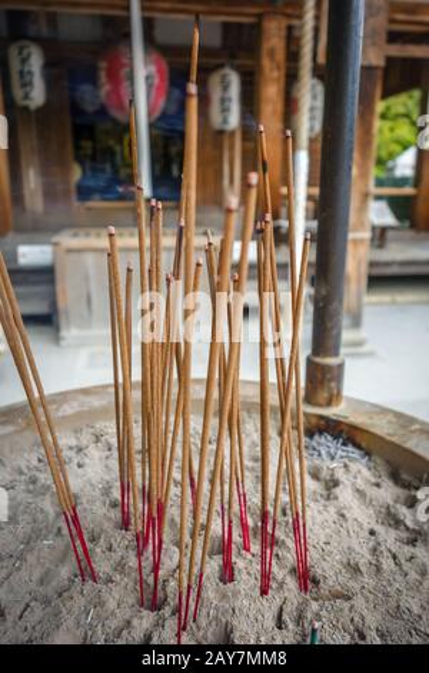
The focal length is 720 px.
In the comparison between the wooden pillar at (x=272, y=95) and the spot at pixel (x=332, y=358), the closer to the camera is the spot at pixel (x=332, y=358).
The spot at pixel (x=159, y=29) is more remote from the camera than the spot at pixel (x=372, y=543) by 4.23m.
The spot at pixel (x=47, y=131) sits 6.48m from the camera.
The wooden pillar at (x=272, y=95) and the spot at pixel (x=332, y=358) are 2.64m apart.
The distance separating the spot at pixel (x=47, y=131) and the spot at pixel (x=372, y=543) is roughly 5.49m.
